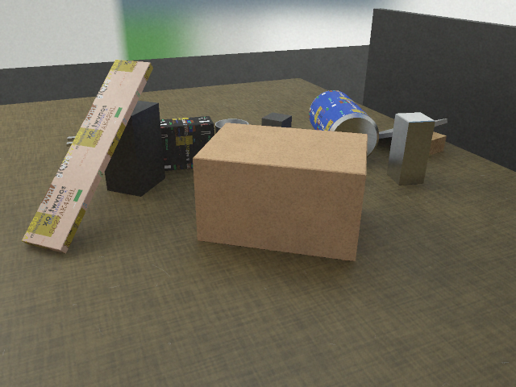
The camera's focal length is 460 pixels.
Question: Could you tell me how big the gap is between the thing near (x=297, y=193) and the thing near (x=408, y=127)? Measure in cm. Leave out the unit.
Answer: 8.1

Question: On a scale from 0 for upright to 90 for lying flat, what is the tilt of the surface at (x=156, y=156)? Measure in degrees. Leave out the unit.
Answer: 0

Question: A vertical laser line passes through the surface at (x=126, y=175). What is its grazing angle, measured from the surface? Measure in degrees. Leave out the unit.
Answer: 0

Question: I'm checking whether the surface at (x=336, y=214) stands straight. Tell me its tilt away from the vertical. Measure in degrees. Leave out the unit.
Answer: 0

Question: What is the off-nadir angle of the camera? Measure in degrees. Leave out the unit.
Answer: 63

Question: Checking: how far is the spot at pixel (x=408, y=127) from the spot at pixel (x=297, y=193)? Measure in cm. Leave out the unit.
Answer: 19.2

